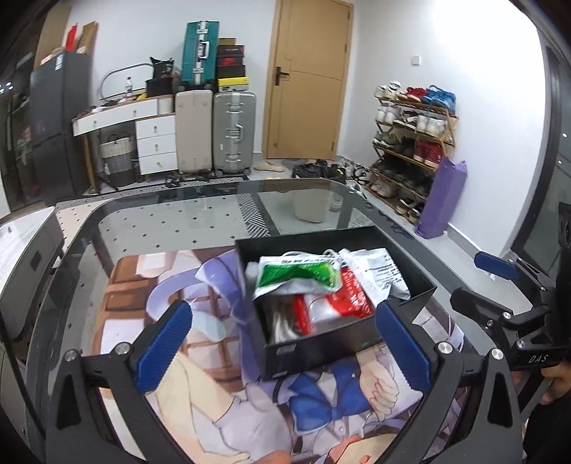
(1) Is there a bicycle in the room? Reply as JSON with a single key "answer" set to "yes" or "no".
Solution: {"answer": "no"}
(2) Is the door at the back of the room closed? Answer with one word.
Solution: Yes
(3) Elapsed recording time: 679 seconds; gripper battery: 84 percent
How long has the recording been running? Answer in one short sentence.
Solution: The recording has been running for 679 seconds.
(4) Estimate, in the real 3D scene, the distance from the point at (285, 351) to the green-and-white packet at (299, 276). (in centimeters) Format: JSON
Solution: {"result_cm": 6.2}
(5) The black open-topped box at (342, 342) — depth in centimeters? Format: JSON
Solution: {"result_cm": 15.8}
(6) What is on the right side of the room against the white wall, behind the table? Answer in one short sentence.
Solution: It is a wooden rack filled with shoes.
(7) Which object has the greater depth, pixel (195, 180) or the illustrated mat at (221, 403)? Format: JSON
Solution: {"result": "pixel (195, 180)"}
